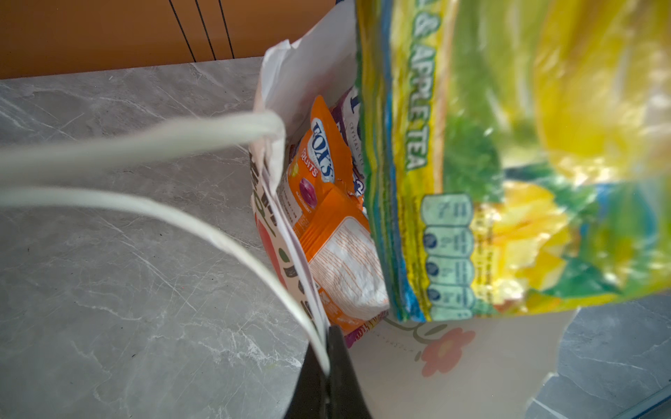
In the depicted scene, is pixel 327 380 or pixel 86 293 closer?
pixel 327 380

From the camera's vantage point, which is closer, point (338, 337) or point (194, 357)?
point (338, 337)

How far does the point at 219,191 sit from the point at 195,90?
192mm

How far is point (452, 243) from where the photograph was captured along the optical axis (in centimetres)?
6.1

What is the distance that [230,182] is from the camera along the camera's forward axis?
0.377m

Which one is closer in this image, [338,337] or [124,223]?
[338,337]

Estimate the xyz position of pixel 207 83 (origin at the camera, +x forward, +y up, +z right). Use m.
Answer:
(0.430, 0.208, -0.221)

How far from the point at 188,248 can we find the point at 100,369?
15.7cm

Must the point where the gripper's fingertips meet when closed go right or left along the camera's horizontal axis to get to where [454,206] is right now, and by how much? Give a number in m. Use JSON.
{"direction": "right", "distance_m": 0.033}

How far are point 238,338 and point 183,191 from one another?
0.716 feet

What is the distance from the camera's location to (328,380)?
0.226ft

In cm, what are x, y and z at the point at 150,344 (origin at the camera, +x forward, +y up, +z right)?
(29.7, -16.5, -22.4)

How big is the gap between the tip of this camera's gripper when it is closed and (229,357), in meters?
0.278

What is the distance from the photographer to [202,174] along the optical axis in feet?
1.231

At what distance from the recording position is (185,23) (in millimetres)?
401

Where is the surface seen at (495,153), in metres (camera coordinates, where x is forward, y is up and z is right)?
(0.056, 0.012, 0.040)

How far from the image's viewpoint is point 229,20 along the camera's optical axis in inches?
16.33

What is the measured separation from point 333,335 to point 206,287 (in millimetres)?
300

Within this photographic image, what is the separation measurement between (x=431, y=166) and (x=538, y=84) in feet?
0.088

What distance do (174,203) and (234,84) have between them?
23.1 cm

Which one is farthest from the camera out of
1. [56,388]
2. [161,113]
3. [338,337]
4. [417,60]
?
[161,113]

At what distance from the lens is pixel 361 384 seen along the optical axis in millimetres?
115

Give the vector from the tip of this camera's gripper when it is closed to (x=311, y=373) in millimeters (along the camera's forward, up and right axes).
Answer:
(-25, 5, -4)

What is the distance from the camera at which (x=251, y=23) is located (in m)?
0.429

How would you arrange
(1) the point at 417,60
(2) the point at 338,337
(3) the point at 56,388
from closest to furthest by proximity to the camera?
1. (1) the point at 417,60
2. (2) the point at 338,337
3. (3) the point at 56,388

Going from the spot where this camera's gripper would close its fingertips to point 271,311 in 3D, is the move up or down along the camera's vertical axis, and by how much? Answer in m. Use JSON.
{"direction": "down", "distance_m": 0.087}

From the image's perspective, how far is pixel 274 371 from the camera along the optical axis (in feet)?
1.000
